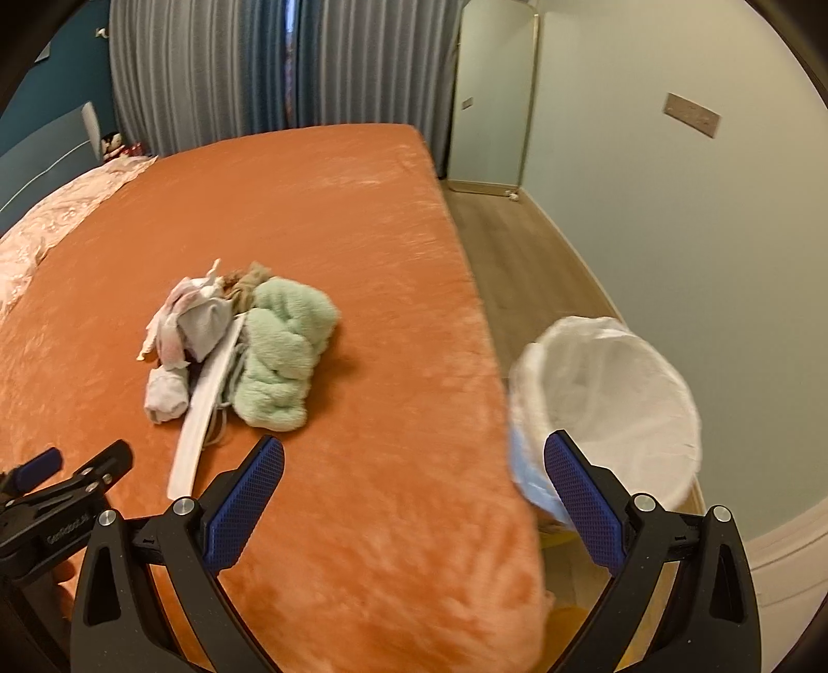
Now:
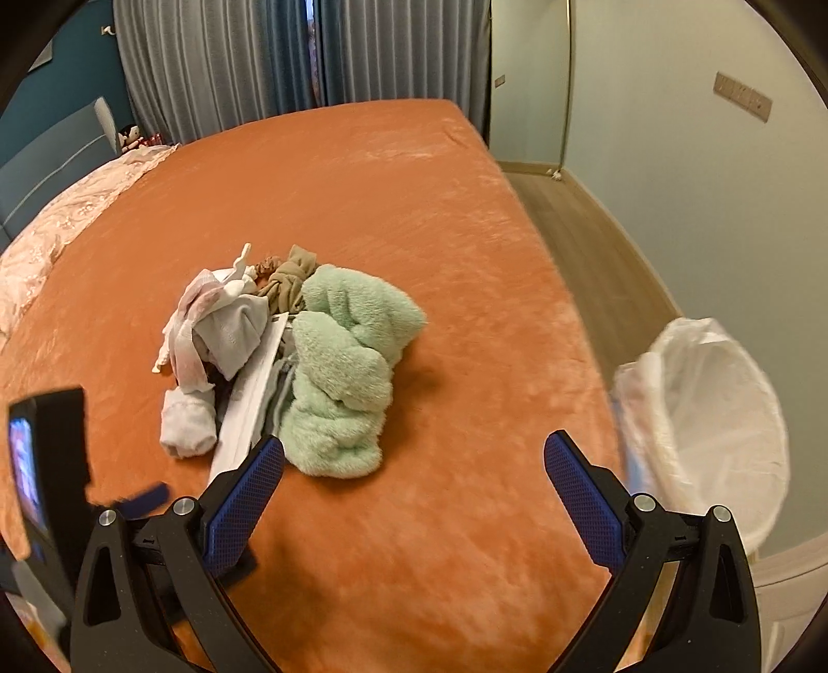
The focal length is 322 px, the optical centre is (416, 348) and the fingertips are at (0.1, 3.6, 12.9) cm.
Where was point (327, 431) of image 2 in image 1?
[265, 391]
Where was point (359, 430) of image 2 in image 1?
[288, 392]
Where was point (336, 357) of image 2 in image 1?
[272, 338]
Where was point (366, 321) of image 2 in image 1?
[295, 315]
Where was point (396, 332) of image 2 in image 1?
[316, 324]
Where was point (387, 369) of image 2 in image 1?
[310, 350]
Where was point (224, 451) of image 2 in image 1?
[193, 415]
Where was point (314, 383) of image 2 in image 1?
[259, 358]
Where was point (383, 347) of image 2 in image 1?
[307, 334]
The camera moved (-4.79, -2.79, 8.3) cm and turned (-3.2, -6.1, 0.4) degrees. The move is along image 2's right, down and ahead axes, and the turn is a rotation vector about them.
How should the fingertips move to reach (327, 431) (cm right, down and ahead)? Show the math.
In image 1: (265, 391)
Lens distortion: small
With the camera's turn undone = (265, 391) rotated by (3.2, 6.1, -0.4) degrees = (306, 372)
Disparity in y = 372 - 431 = -59 px
Pixels from centre = 372 - 348 = 24 px
Depth = (focal length · move down - pixels from centre · move ahead) / disparity = (322 · (-2.79) - 24 · 8.3) / (-59) = (-898.38 - 199.2) / (-59) = -1097.58 / (-59) = 18.6 cm
Right of the camera ≈ -5.4 cm
Down from the camera ≈ 5.0 cm
From the fingertips = (right, down, depth) - fingertips = (-5.4, 5.0, 18.6) - (0.1, 3.6, 12.9) = (-5.5, 1.4, 5.7) cm
If I closed now, would that point be between the fingertips? no
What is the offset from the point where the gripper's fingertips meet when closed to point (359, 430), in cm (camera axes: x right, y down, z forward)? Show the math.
In image 1: (288, 392)
Lens distortion: small
With the camera's turn undone = (288, 392) rotated by (3.2, 6.1, -0.4) degrees = (327, 373)
Disparity in y = 373 - 430 = -57 px
Pixels from centre = 373 - 348 = 25 px
Depth = (focal length · move down - pixels from centre · move ahead) / disparity = (322 · (-2.79) - 25 · 8.3) / (-57) = (-898.38 - 207.5) / (-57) = -1105.88 / (-57) = 19.4 cm
Right of the camera ≈ -3.5 cm
Down from the camera ≈ 5.2 cm
From the fingertips = (right, down, depth) - fingertips = (-3.5, 5.2, 19.4) - (0.1, 3.6, 12.9) = (-3.6, 1.6, 6.5) cm
If I closed now, would that point be between the fingertips? no
